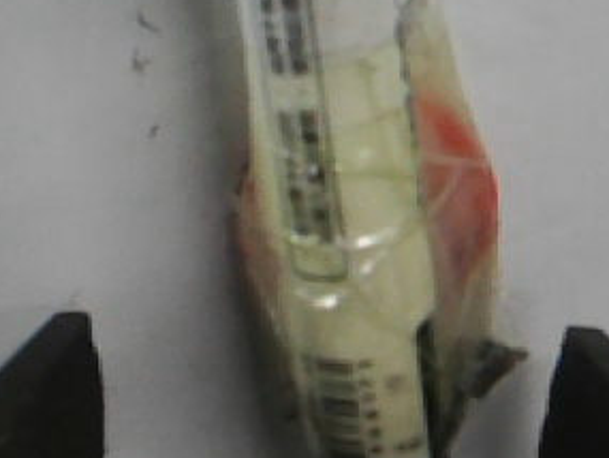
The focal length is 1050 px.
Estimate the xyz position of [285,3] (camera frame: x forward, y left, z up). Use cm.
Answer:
(9.1, 0.2, 2.0)

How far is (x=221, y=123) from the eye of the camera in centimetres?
12.1

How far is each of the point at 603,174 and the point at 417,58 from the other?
1.35 inches

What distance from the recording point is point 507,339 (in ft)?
0.438

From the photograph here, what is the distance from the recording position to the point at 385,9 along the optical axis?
0.093m

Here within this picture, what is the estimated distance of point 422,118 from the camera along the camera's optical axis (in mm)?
104

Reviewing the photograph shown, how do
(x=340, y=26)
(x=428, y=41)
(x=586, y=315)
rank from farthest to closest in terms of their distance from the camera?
(x=586, y=315) > (x=428, y=41) > (x=340, y=26)

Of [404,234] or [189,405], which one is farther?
[189,405]

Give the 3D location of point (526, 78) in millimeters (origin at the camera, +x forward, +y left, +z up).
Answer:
(124, -27, 18)

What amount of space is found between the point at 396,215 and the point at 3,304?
0.051 metres

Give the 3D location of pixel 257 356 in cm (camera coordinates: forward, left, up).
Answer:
(13.0, 0.6, -1.5)

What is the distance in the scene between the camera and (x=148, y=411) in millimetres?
130

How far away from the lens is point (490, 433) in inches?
5.41

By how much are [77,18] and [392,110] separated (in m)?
0.041

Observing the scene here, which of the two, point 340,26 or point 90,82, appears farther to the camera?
point 90,82

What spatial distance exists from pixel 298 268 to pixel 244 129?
26 millimetres

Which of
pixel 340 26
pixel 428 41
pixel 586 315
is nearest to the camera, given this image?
pixel 340 26

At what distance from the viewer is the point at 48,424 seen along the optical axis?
3.79 inches

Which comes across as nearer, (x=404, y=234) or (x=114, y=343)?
(x=404, y=234)

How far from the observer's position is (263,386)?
13.2cm

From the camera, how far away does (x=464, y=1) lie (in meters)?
0.121

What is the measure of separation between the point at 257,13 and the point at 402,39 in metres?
0.014
